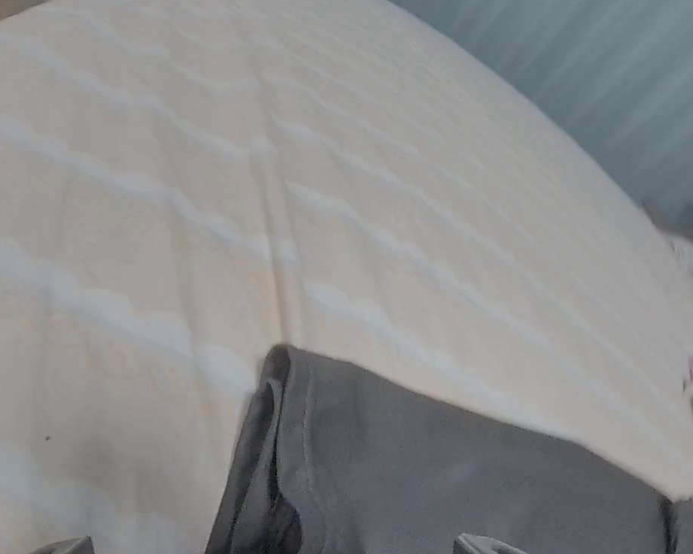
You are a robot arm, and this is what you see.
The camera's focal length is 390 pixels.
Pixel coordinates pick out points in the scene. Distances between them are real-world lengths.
point-to-point distance pixel column 2, row 542–pixel column 426, row 519	6.9 inches
3D distance between pixel column 33, row 131 and pixel column 38, row 179	1.7 inches
distance camera to pixel column 38, row 179	6.4 inches
